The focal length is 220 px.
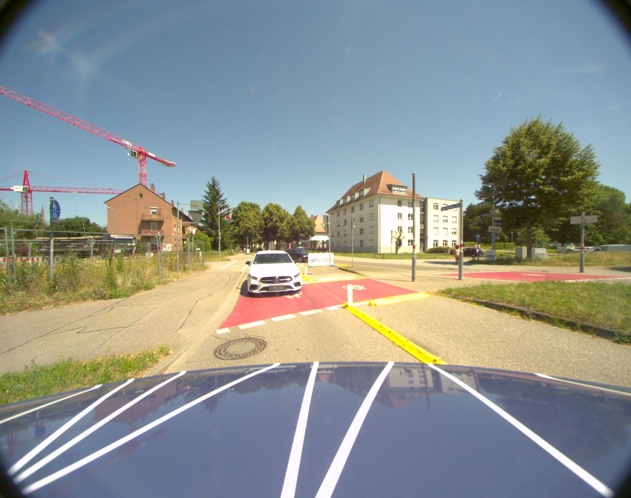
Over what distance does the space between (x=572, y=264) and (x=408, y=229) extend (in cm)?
3008

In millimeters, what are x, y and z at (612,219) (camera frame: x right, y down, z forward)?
(92958, -10167, 69625)

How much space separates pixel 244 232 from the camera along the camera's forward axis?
6505 centimetres

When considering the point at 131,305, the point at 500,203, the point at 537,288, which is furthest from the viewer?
the point at 500,203

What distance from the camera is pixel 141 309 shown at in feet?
19.9

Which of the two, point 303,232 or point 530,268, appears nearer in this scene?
point 530,268

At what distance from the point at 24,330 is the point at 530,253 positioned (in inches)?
1131

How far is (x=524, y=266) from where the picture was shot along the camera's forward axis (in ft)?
56.1

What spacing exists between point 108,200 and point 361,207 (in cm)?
4690

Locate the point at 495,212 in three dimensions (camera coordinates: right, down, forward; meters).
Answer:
(17.21, -3.72, 21.34)

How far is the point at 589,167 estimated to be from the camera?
50.5ft

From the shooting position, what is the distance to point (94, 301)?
6208 millimetres

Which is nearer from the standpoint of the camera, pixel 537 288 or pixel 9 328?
pixel 9 328

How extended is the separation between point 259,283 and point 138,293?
4121 mm

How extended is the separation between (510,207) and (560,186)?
11.3ft

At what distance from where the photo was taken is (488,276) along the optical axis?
12.3 metres

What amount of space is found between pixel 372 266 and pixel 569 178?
15146mm

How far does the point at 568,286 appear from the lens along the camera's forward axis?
27.4 feet

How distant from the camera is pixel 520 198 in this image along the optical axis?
1839 cm

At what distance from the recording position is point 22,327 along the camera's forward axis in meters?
4.56

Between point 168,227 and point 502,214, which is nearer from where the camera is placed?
point 502,214

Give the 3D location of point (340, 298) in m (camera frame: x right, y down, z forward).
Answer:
(0.77, 1.51, 7.13)

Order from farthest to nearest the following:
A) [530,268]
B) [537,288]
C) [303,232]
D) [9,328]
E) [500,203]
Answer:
[303,232], [500,203], [530,268], [537,288], [9,328]
